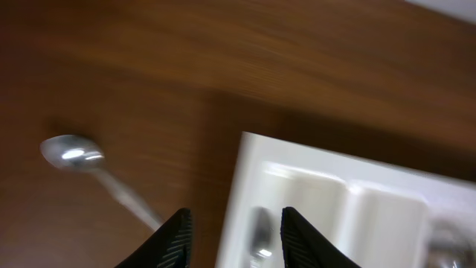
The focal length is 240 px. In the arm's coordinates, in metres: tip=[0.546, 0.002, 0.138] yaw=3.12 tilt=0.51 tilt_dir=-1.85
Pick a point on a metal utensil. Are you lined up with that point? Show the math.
Metal utensil: at (71, 152)
Going straight down, the gripper lands at: (217, 173)
Gap right in the picture ≈ -0.129 m
Gap up in the picture ≈ 0.020 m
Picture right, in the arm's axes = (cos(yaw), sin(yaw)) = (cos(3.12), sin(3.12)) = (-1.000, 0.022)
Picture up, in the arm's axes = (-sin(yaw), cos(yaw)) = (-0.022, -1.000)
Move = gap right · picture right + gap up · picture up = -0.129 · (-1.000, 0.022) + 0.020 · (-0.022, -1.000) = (0.129, -0.023) m
Goal = tip + move = (0.546, 0.002) + (0.129, -0.023) = (0.675, -0.021) m
Distance to move = √(0.129² + (-0.023)²) = 0.131 m
Lined up (within 0.02 m)? 0.131 ≥ 0.02, so no
